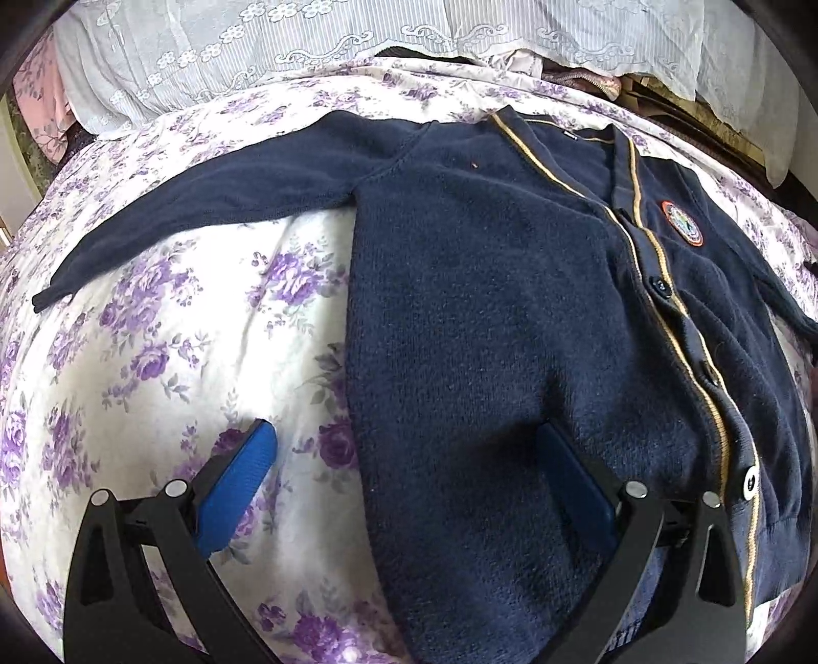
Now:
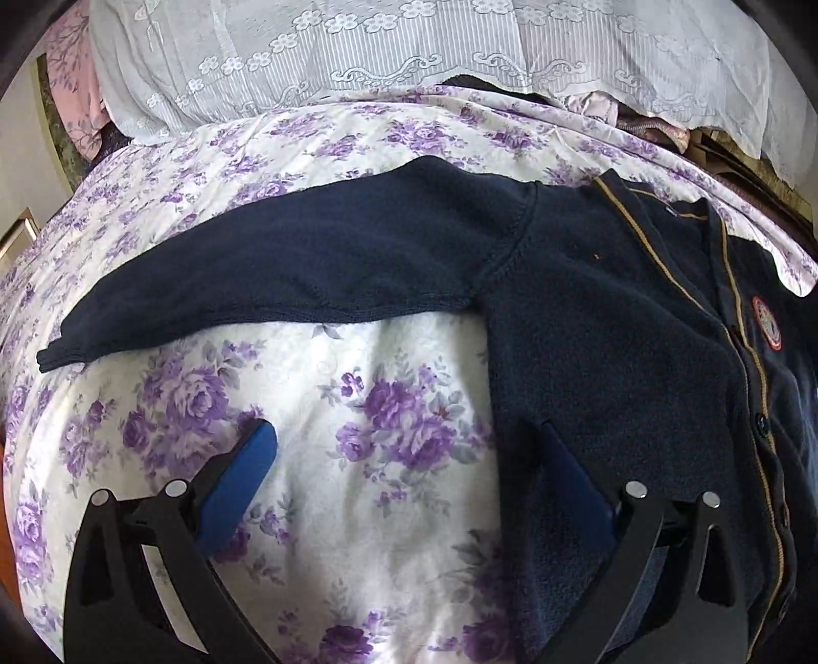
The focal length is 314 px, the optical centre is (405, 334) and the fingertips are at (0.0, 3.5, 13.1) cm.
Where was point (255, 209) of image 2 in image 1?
[204, 165]
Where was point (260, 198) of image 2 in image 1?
[209, 159]
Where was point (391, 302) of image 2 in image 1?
[290, 202]
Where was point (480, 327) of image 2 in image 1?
[355, 212]
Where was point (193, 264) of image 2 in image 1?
[156, 205]
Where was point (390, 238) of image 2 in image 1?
[298, 168]
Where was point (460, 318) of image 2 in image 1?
[343, 211]
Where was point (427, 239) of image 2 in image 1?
[327, 166]
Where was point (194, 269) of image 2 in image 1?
[157, 208]
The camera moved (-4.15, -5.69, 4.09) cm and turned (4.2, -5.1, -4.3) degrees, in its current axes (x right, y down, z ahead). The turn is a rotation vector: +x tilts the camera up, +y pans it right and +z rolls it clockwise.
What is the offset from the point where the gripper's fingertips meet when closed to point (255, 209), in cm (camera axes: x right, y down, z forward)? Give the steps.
In image 1: (204, 165)
Lens distortion: too large to triangulate
Depth ≈ 18.0 cm
Right of the camera ≈ -10.0 cm
Down from the camera ≈ -8.3 cm
Offset = (right, down, depth) - fingertips = (-10.0, -8.3, 18.0) - (0.0, 3.5, 13.1) = (-10.0, -11.8, 4.9) cm
Between the fingers? no
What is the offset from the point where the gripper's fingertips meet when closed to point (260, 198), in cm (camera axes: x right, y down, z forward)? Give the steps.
In image 1: (209, 159)
Lens distortion: too large to triangulate
Depth ≈ 20.6 cm
Right of the camera ≈ -11.1 cm
Down from the camera ≈ -10.4 cm
Offset = (right, down, depth) - fingertips = (-11.1, -10.4, 20.6) - (0.0, 3.5, 13.1) = (-11.1, -13.9, 7.5) cm
Between the fingers? no
